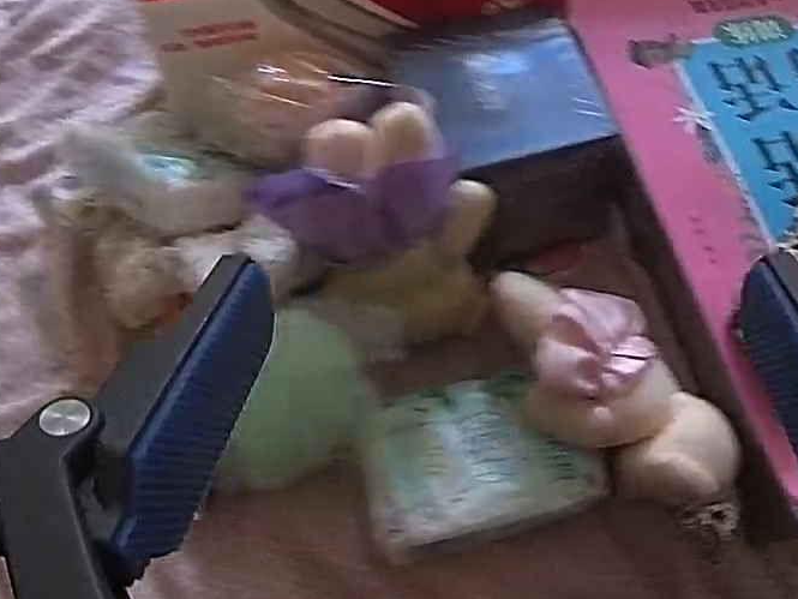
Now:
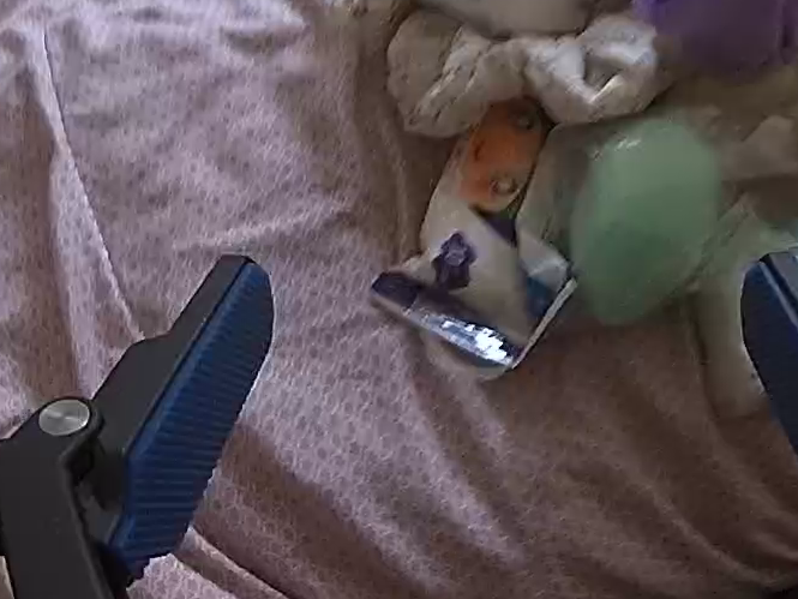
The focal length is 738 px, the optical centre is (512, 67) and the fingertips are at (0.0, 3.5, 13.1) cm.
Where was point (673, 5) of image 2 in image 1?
[284, 211]
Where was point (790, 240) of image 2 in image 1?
[430, 411]
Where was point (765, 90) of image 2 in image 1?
[390, 274]
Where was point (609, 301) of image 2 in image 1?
[262, 470]
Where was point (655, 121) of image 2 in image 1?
[283, 314]
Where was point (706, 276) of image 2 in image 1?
[348, 448]
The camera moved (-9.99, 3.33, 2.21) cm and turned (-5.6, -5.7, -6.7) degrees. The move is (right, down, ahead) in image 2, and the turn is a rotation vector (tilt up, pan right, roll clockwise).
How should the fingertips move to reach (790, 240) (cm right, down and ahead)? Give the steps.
In image 1: (430, 411)
Lens distortion: too large to triangulate
Depth by eye ≈ 21.2 cm
Right of the camera ≈ 8.6 cm
Down from the camera ≈ 5.3 cm
Offset = (right, down, depth) - fingertips = (8.6, 5.3, 21.2) - (0.0, 3.5, 13.1) = (8.6, 1.8, 8.1) cm
Between the fingers? no
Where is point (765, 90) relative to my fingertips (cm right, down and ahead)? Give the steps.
In image 1: (390, 274)
Lens distortion: small
With the camera's turn undone = (390, 274) rotated by (5.6, 5.7, 6.7) degrees = (448, 185)
Disparity in x = 448 - 765 = -317 px
Pixels from centre = 448 - 512 = -64 px
Depth = (focal length × move right - pixels from centre × move ahead) / disparity = (738 × (-9.99) - (-64) × 2.21) / (-317) = (-7372.62 - (-141.44)) / (-317) = -7231.18 / (-317) = 22.8 cm
Right of the camera ≈ 8.1 cm
Down from the camera ≈ 0.7 cm
Offset = (right, down, depth) - fingertips = (8.1, 0.7, 22.8) - (0.0, 3.5, 13.1) = (8.1, -2.8, 9.7) cm
Between the fingers? no
